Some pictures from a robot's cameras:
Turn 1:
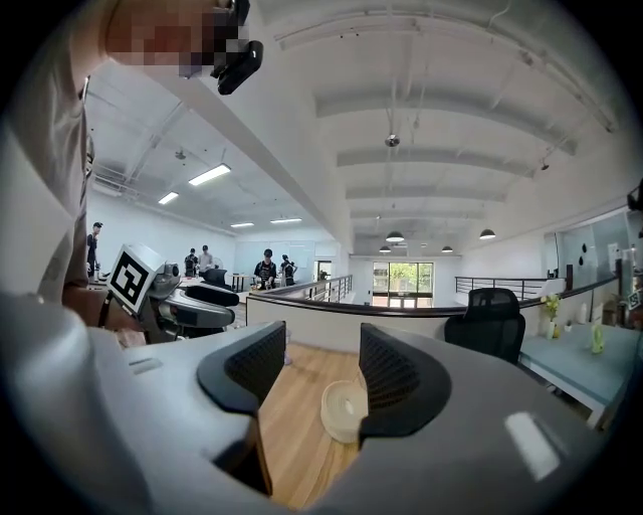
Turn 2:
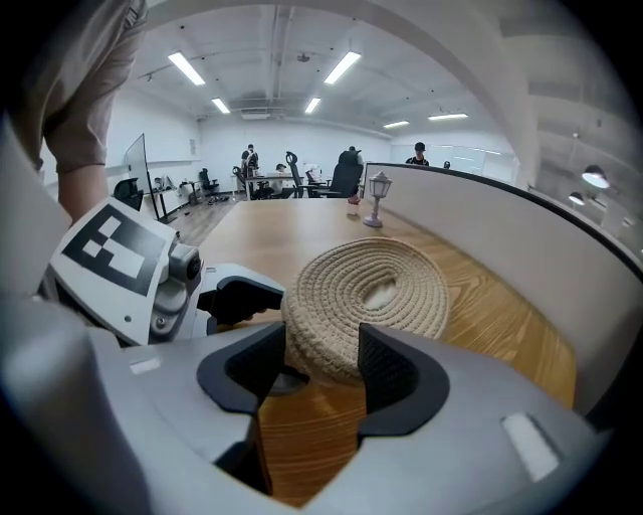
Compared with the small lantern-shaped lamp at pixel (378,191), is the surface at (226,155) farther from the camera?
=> yes
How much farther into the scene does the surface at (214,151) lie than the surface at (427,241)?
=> The range offset of the surface at (214,151) beyond the surface at (427,241) is 3.70 meters.
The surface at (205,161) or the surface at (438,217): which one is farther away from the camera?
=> Seen from the camera, of the surface at (205,161) and the surface at (438,217) the further one is the surface at (205,161).
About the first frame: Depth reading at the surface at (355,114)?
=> In camera coordinates, the surface at (355,114) has a depth of 2.01 meters.
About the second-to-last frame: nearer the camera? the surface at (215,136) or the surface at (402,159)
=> Comparing the surface at (215,136) with the surface at (402,159), the nearer to the camera is the surface at (215,136).
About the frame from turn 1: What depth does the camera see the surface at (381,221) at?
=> The depth of the surface at (381,221) is 5.94 meters.
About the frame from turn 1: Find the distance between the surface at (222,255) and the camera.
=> The camera sees the surface at (222,255) at a depth of 5.83 meters.
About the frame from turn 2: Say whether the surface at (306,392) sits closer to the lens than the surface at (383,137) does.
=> yes
